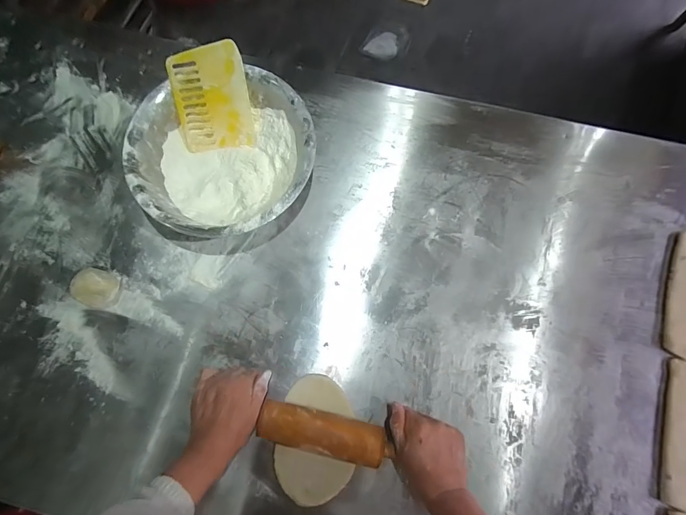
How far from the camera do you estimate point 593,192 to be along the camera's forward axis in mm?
668

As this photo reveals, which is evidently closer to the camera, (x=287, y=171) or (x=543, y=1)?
(x=287, y=171)

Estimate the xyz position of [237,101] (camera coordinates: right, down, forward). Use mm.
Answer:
(-175, -255, 595)

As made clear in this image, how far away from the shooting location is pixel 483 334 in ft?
1.92

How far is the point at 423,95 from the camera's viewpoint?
690 millimetres

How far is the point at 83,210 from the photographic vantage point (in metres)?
0.59

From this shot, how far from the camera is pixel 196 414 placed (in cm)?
46.5

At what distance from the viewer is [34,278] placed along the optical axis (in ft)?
1.85

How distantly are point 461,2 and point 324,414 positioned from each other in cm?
190.0

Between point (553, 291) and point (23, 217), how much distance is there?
885 mm

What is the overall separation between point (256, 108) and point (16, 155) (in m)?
0.44

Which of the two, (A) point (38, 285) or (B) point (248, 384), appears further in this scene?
(A) point (38, 285)

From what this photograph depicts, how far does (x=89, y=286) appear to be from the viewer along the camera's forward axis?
0.52 meters

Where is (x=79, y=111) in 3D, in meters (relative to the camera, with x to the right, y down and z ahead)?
(-0.484, -0.267, 0.643)

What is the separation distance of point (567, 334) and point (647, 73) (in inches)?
67.48

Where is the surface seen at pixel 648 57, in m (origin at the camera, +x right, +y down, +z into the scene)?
(1.296, -0.855, 1.715)

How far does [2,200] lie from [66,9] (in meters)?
1.02

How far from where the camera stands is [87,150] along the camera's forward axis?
62.0 centimetres

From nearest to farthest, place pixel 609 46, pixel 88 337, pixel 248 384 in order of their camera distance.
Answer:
1. pixel 248 384
2. pixel 88 337
3. pixel 609 46

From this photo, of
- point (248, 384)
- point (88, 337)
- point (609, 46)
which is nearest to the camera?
point (248, 384)

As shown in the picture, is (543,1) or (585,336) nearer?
(585,336)

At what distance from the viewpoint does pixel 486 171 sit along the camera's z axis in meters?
0.65

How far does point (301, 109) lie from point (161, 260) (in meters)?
0.33
